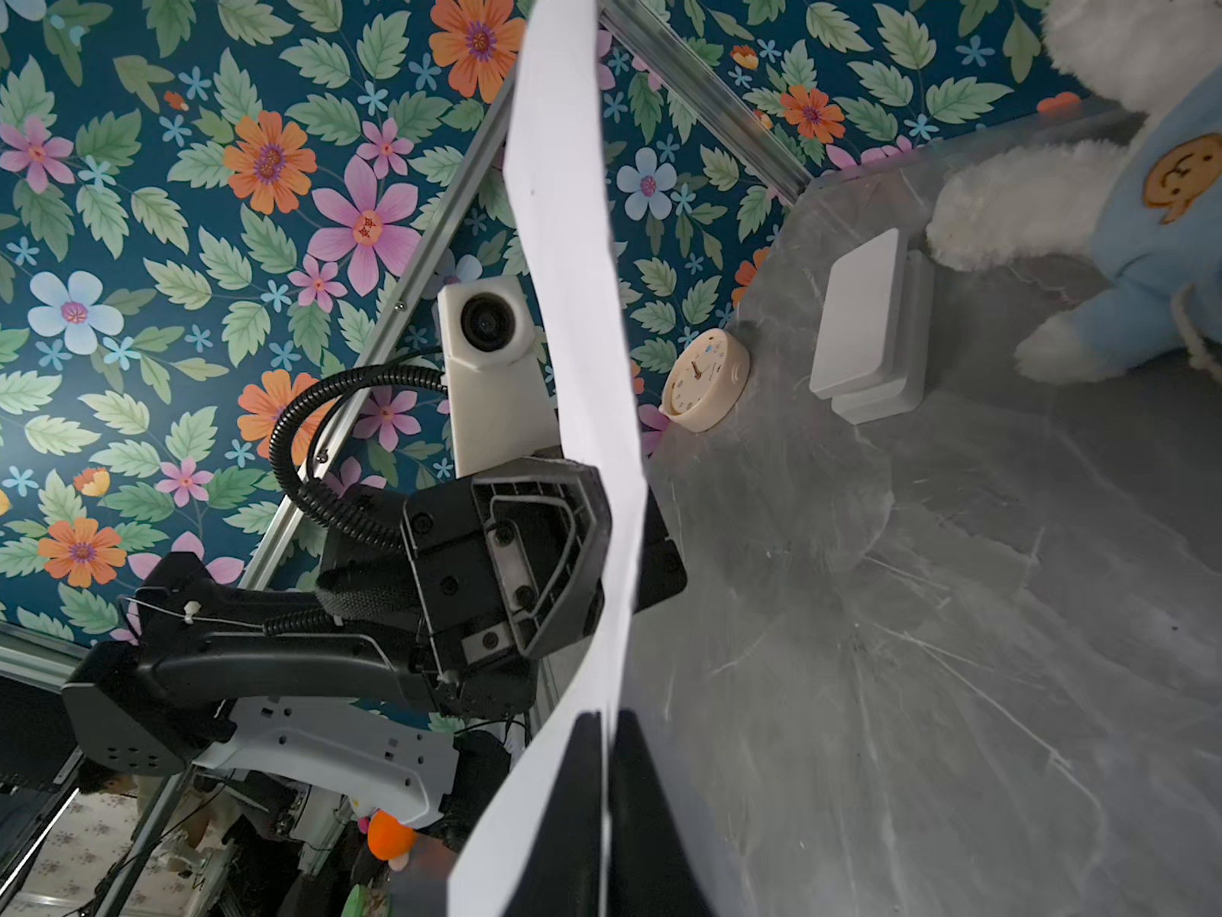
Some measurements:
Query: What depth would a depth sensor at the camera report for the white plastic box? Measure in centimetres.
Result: 40.0 cm
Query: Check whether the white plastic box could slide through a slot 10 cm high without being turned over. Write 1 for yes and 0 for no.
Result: 1
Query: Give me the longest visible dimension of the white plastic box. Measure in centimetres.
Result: 15.3 cm
